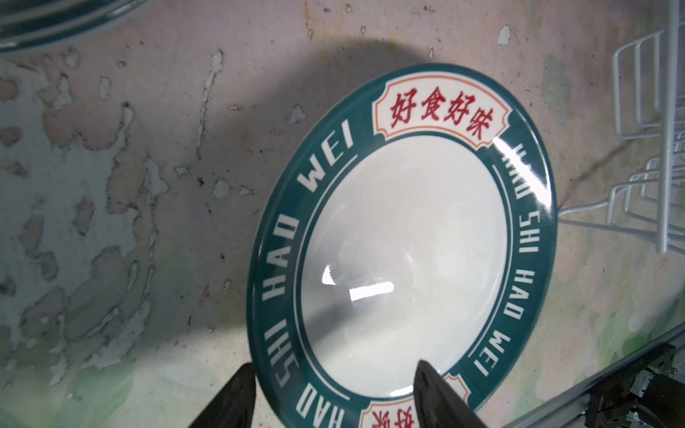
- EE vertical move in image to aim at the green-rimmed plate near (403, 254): Up.
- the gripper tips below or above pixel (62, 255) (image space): Below.
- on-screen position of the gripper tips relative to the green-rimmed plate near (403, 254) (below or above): Below.
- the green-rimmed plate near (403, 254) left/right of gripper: Right.
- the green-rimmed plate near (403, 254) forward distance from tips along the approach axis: 2 inches.
